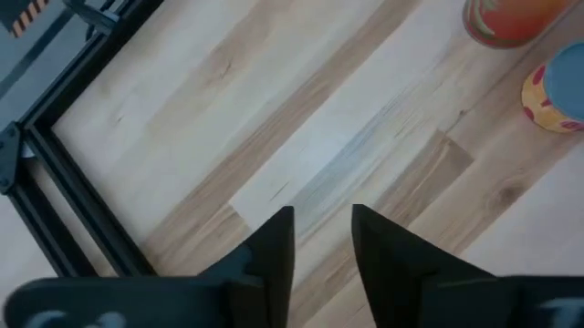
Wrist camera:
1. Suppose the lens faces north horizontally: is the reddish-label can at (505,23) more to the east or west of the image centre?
east
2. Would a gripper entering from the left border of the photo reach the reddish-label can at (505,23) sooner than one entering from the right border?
no
